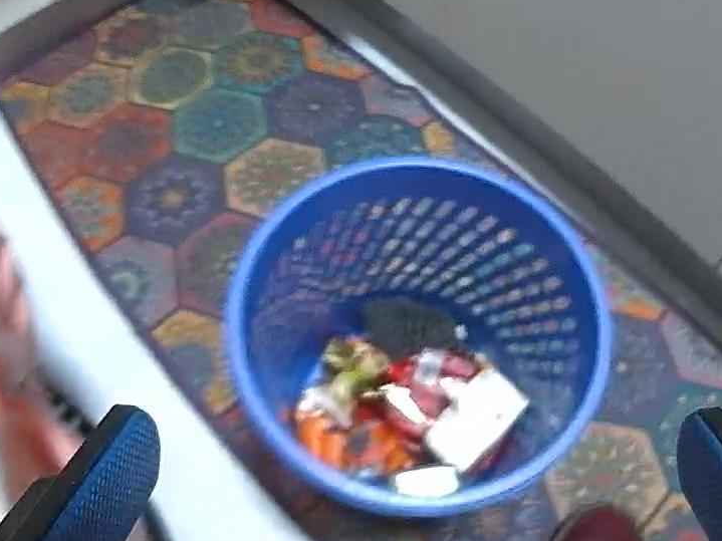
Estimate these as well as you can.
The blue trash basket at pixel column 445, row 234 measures 24.4 centimetres across.
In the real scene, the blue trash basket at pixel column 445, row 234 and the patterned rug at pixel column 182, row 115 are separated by 47.6 centimetres, point to point.
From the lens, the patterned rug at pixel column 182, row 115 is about 79.6 centimetres away.
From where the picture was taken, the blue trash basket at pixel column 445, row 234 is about 51.0 centimetres away.
